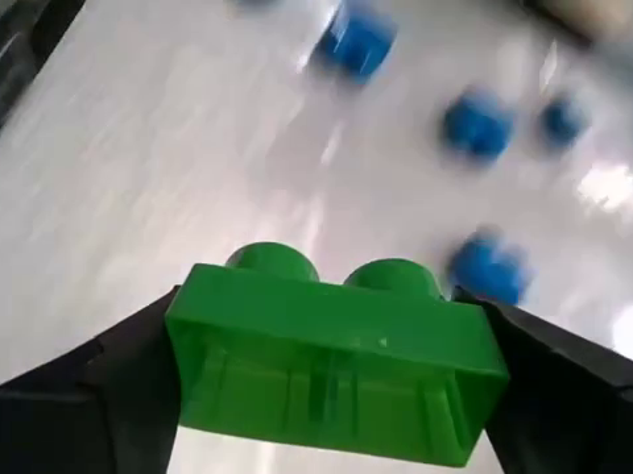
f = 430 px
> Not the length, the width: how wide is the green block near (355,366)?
It measures about 34 millimeters.
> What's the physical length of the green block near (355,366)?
About 63 millimeters.
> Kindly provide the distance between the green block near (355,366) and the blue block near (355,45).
Best guess: 393 millimeters.
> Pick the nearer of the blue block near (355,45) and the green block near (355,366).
The green block is nearer the lens.
